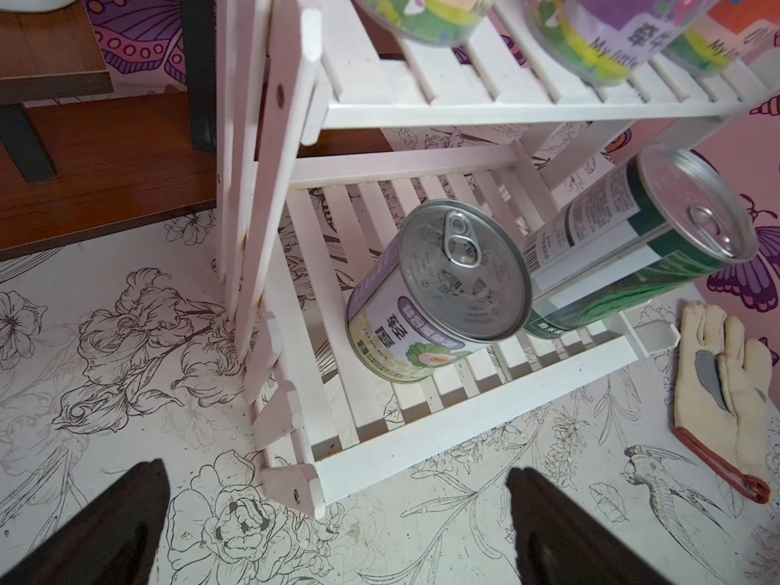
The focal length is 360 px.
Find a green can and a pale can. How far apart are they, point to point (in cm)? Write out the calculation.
Green can: pixel (656, 227), depth: about 18.3 cm
Pale can: pixel (438, 301), depth: about 16.7 cm
Offset across the image: about 12.1 cm
Depth offset = 18.3 - 16.7 = 1.6 cm
Straight-line distance = sqrt(offset across the image^2 + depth offset^2) = sqrt(12.1^2 + 1.6^2) = 12.2 cm
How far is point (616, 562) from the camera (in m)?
0.063
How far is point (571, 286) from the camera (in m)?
0.230
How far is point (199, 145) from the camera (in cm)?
39.3
